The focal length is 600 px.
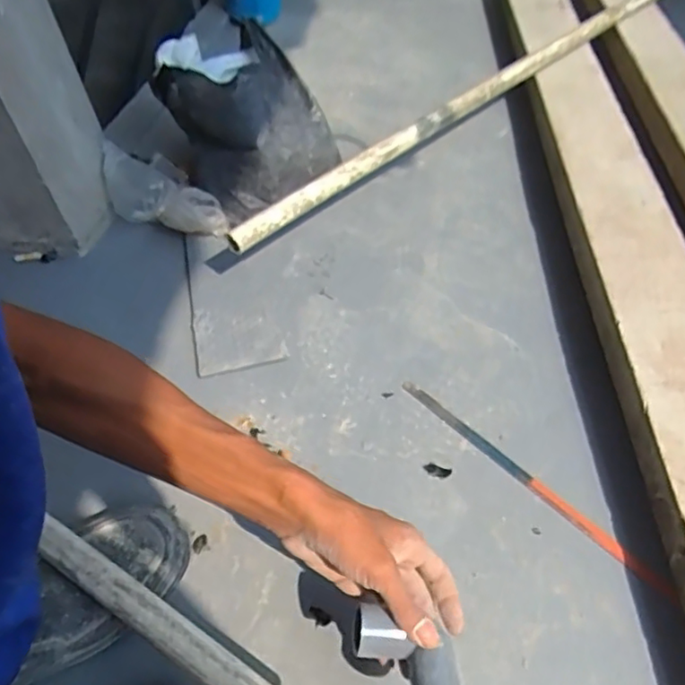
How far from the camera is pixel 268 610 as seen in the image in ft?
1.618

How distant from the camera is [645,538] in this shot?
0.513m

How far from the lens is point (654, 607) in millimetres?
475

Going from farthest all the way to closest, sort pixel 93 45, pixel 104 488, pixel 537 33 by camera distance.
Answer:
pixel 93 45
pixel 537 33
pixel 104 488

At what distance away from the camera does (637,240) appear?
65.2 centimetres

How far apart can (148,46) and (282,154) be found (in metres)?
0.828

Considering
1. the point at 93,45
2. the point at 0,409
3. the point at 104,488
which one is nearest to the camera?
the point at 0,409

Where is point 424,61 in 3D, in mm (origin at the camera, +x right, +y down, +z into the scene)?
(140, -480, 1025)

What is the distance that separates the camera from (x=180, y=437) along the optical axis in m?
0.404

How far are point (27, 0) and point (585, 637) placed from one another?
785 mm

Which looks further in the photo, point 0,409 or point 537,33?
point 537,33

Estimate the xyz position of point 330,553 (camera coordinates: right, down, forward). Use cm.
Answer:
(-0.8, 14.0, 39.7)

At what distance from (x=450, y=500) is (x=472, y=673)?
0.459 feet

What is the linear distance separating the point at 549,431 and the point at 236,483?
331 millimetres

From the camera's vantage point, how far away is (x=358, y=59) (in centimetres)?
104.0

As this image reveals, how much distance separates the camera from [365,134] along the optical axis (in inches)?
37.15

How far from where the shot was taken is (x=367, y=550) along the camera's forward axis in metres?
0.388

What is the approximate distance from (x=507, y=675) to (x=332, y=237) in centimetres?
52.1

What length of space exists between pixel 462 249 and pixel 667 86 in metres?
0.450

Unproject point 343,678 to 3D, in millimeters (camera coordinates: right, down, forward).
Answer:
(1, 256, 457)

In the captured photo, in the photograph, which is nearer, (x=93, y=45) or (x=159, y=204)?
(x=159, y=204)

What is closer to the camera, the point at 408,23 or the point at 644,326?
the point at 644,326

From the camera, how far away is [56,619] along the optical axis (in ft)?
1.426
